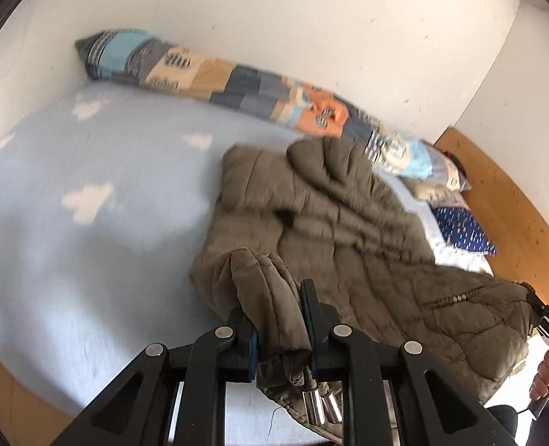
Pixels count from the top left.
What is the distance between the camera and the spot at (395,103)?
a: 402.0 cm b: 108.1 cm c: 56.0 cm d: 208.4 cm
b
Estimate the real-world distance between the spot at (243,210) and the spot at (378,96).
a: 118.3 cm b: 82.6 cm c: 57.6 cm
a
Please verify whether the lens is less than 34 cm from the spot at (136,130).
a: No b: Yes
a
What's the range from the camera to the spot at (243,210)?
a: 34.2 cm b: 19.4 cm c: 11.0 cm d: 6.2 cm
a
Can you tell how far the spot at (378,96) is from the camera?
a: 225.7 cm b: 106.6 cm
b
Need depth of the spot at (457,150) from the camera.
a: 60.0 cm b: 103.2 cm
b
The spot at (395,103) and the spot at (136,130): distance?
a: 257.4 cm b: 129.7 cm
b
What is the depth value of the spot at (172,314)?
a: 10.7 cm b: 23.3 cm
b
